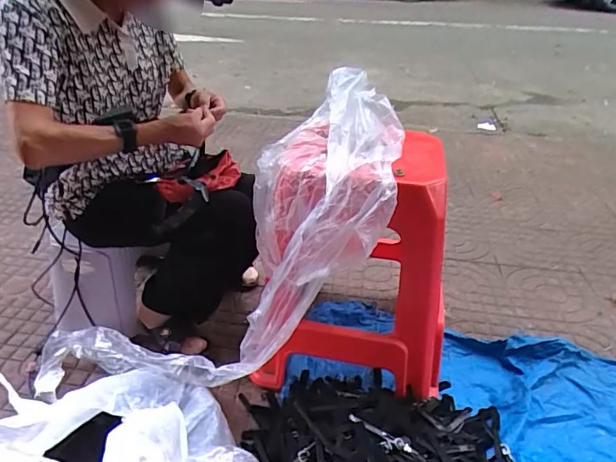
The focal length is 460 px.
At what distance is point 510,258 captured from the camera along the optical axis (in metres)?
1.508

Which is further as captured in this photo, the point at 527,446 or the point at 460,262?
the point at 460,262

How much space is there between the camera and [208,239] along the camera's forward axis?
962mm

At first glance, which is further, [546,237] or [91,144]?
[546,237]

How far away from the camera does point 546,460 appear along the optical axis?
874 mm

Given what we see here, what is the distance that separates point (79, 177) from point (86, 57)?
0.233m

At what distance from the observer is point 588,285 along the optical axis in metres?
1.408

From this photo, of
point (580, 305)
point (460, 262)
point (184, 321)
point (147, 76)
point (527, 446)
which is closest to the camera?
point (527, 446)

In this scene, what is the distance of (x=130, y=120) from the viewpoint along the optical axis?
80.5 cm

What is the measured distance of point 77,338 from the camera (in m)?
1.045

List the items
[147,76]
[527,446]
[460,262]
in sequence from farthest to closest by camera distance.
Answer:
[460,262] → [147,76] → [527,446]

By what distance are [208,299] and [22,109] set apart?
1.799ft

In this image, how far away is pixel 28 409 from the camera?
0.783 m

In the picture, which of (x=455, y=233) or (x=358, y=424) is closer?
(x=358, y=424)

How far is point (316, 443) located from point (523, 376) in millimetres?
523

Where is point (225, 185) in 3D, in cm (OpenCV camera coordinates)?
(-17.3, -9.6, 95.6)

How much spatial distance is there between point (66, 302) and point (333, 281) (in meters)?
0.704

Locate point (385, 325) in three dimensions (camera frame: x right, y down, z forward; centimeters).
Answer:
(19.8, 24.2, 117.4)

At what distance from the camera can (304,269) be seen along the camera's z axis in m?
0.823

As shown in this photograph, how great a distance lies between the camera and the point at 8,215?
5.176 feet

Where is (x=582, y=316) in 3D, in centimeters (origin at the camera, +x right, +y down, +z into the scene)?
(76.6, 23.8, 127.7)

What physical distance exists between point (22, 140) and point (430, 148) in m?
0.746

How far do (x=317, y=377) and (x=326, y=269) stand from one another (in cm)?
31.7
